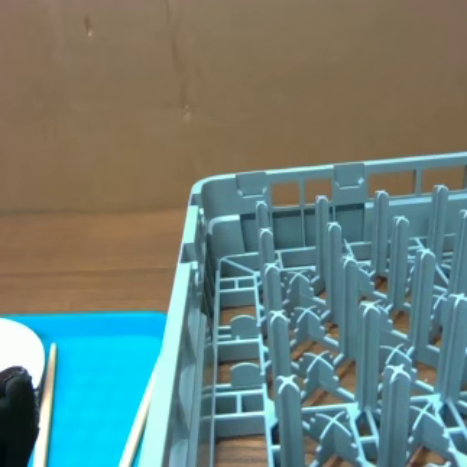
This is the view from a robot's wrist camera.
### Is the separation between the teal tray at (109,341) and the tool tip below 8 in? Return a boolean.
False

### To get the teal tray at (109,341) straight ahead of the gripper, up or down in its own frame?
Down

